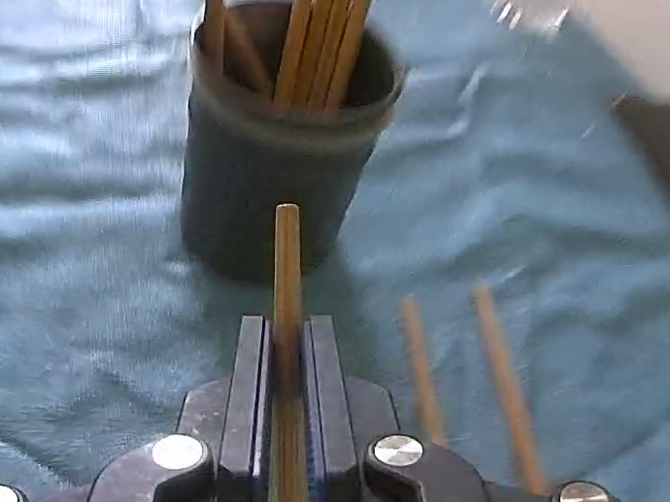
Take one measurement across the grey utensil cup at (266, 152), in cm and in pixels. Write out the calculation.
Physical span ≈ 6.9 cm
Edge pixels: (187, 147), (367, 159)
Apparent span = √((367 − 187)² + (159 − 147)²) = 180 px
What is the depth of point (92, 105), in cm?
32.7
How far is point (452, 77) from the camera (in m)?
0.408
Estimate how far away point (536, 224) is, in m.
0.320
